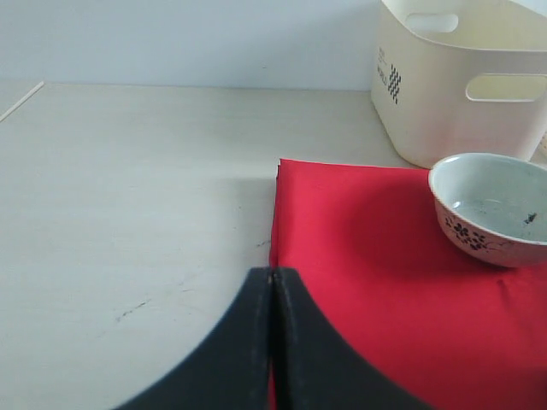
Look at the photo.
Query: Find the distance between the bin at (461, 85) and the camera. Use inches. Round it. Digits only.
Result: 16
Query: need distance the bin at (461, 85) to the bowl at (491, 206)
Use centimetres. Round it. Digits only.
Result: 12
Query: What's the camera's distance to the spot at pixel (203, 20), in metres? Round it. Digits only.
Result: 0.59
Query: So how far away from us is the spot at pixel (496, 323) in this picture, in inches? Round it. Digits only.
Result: 12
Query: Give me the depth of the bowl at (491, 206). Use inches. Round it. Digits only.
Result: 15
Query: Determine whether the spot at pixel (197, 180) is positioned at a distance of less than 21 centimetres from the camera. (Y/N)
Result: N
